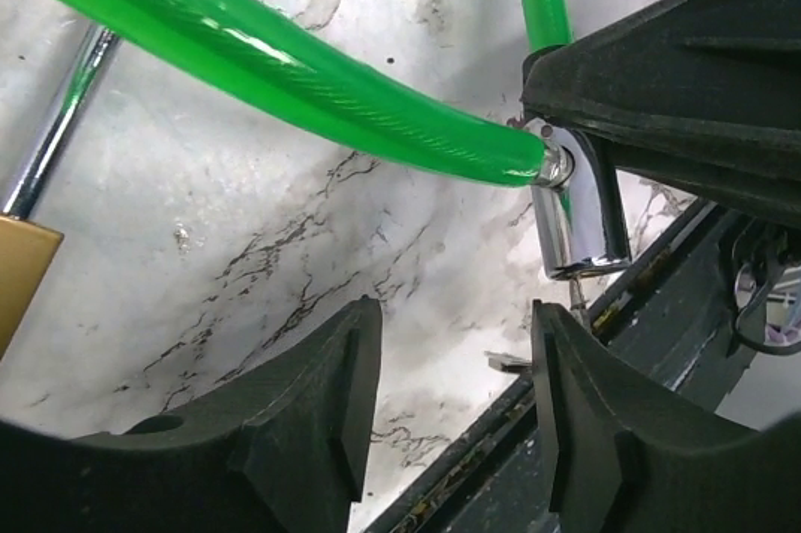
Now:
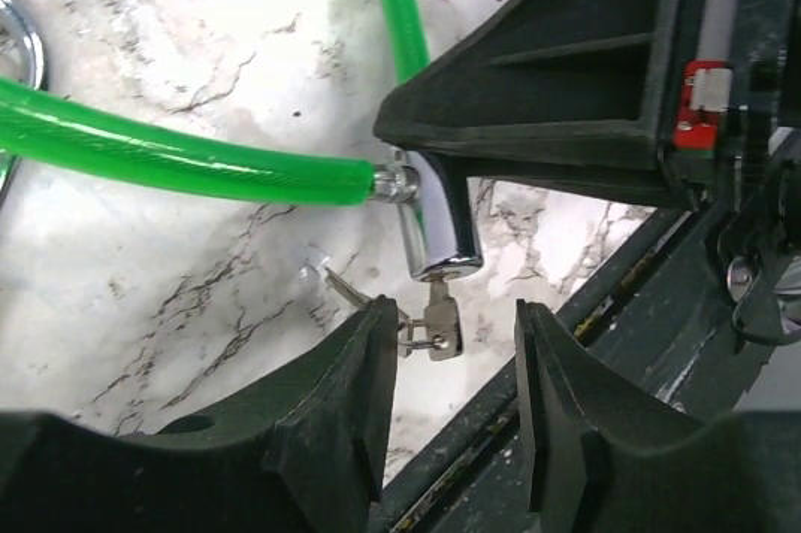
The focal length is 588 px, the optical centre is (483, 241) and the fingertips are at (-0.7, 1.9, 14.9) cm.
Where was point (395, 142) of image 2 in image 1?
[546, 115]
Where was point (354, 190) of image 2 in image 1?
[511, 167]
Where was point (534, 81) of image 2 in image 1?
[728, 72]
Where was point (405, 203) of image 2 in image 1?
[553, 189]
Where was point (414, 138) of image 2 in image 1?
[575, 114]
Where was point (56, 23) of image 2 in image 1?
out of view
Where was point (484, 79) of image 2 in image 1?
[668, 60]
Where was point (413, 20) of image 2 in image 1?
out of view
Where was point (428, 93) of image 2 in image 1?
[597, 65]
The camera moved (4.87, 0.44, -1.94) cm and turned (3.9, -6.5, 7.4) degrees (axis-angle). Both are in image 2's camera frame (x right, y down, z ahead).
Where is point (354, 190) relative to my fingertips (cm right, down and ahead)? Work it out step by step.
Same point in image 1: (511, 167)
Lens distortion: small
Corrected for the turn = (511, 167) rotated by (-3.9, 6.5, -7.4) degrees = (571, 199)
Disparity in x = 571 - 354 = 217 px
Pixels from centre = 571 - 483 = 88 px
Depth = (focal length * move right - pixels from centre * move ahead) / disparity = (588 * 4.87 - 88 * (-1.94)) / 217 = (2863.56 - (-170.72)) / 217 = 3034.28 / 217 = 14.0 cm
Right of the camera = (x - centre x) * depth / focal length = (354 - 483) * 14.0 / 588 = -3.1 cm
Down from the camera = (y - centre y) * depth / focal length = (190 - 241) * 14.0 / 588 = -1.2 cm
Offset = (right, down, depth) - fingertips = (-3.1, -1.2, 14.0) - (-0.7, 1.9, 14.9) = (-2.4, -3.1, -0.9) cm
Between the fingers? no
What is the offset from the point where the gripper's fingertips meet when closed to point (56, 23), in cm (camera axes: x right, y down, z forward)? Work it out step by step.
Same point in image 1: out of view, so can't triangulate
Depth: about 15.3 cm
Right of the camera: about -11.3 cm
Down from the camera: about -5.8 cm
Offset = (right, down, depth) - fingertips = (-11.3, -5.8, 15.3) - (-0.7, 1.9, 14.9) = (-10.6, -7.7, 0.4) cm
Between the fingers? no
